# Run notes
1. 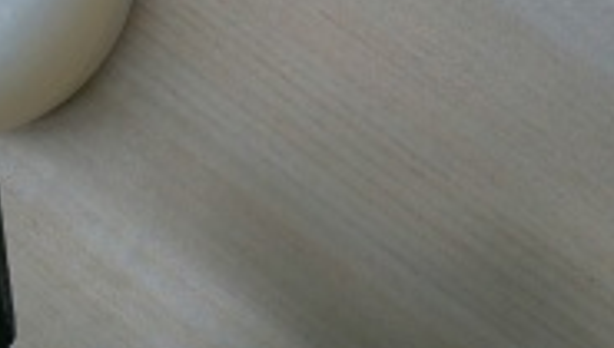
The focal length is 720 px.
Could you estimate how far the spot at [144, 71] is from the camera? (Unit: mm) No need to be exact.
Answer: 138
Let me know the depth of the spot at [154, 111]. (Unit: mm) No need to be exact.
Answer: 138
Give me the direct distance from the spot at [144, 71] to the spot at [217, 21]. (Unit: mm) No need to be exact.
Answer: 17
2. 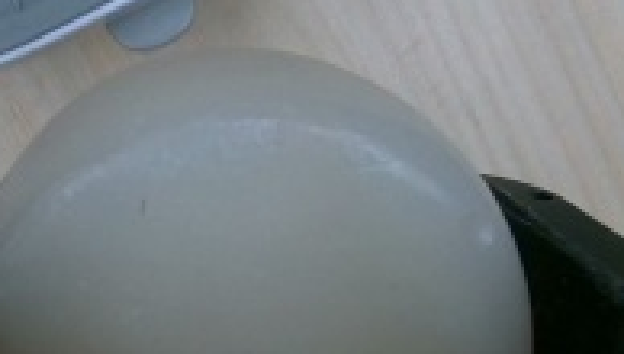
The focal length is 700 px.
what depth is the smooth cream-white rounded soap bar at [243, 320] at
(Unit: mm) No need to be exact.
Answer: 72
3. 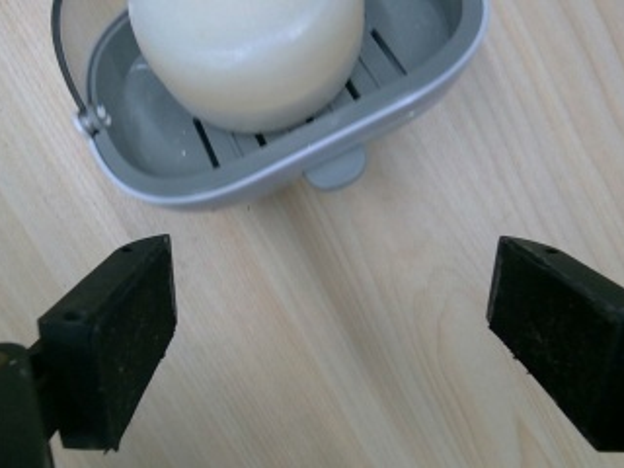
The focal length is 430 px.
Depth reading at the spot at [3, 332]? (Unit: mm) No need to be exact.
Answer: 179
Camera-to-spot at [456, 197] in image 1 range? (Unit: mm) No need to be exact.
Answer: 134
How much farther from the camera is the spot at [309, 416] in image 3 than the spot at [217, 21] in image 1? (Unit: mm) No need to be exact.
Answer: 56
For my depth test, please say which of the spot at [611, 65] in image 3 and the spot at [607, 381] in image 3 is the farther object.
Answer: spot at [611, 65] in image 3
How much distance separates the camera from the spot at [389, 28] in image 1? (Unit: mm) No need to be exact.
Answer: 133
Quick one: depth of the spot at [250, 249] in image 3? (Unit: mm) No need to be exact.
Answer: 183
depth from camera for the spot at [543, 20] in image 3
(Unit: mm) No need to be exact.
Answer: 182
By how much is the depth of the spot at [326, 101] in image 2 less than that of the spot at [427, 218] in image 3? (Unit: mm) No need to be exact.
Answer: 114
